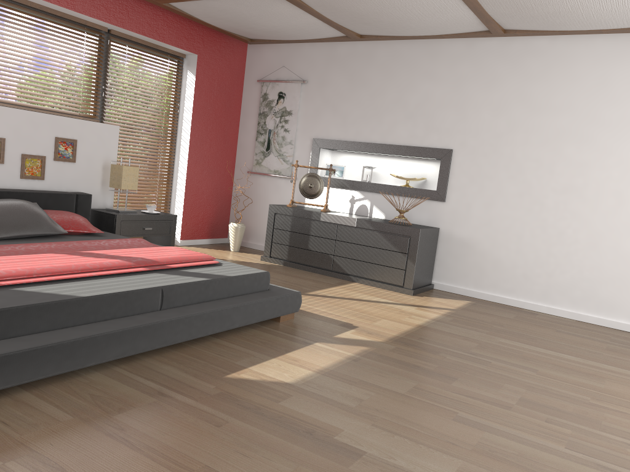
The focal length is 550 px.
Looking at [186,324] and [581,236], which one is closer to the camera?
[186,324]

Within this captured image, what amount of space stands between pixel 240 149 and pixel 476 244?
10.1ft

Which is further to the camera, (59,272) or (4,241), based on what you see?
(4,241)

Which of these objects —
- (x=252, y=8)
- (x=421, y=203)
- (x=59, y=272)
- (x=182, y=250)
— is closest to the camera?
(x=59, y=272)

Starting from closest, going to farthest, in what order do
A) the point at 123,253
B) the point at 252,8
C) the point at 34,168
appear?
the point at 123,253
the point at 34,168
the point at 252,8

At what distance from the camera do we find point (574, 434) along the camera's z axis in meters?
2.34

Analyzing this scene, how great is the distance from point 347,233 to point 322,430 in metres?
3.27

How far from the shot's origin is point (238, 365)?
267cm

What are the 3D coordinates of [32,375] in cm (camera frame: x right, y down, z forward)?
(-108, 53, 209)

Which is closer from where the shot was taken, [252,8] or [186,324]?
[186,324]

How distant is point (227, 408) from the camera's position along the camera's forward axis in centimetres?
218

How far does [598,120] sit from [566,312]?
1.66 meters

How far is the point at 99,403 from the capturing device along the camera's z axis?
82.4 inches

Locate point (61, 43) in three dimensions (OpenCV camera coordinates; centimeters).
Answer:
(-226, -172, 486)

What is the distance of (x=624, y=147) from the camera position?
4492mm

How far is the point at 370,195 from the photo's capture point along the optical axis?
5735 mm

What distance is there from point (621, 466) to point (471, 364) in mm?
1084

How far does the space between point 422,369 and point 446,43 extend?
352cm

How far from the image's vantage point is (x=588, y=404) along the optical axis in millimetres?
2725

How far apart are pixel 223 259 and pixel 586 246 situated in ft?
11.1

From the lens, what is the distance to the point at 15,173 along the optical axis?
14.3 feet

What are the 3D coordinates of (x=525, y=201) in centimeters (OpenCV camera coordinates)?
(189, -31, 492)

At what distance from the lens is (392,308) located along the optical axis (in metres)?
4.32
